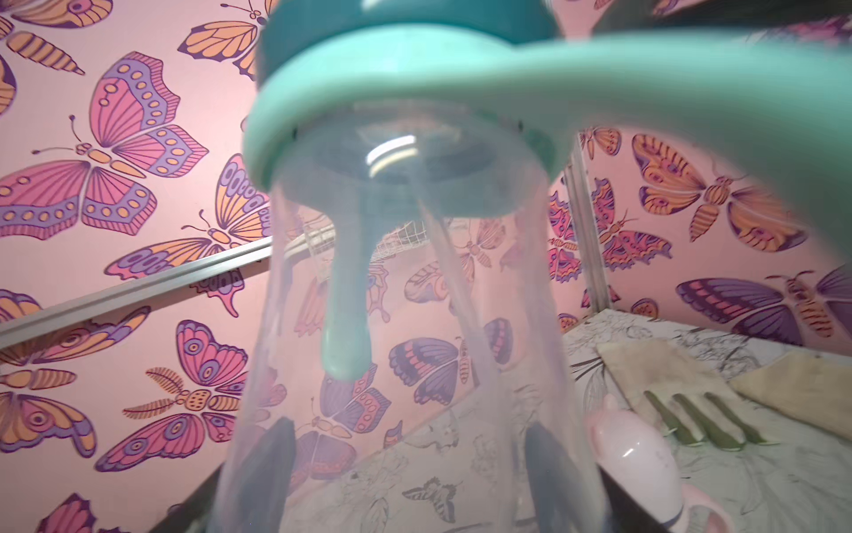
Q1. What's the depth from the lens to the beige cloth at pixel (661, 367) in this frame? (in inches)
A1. Approximately 20.0 in

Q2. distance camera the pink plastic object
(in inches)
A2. Approximately 8.3 in

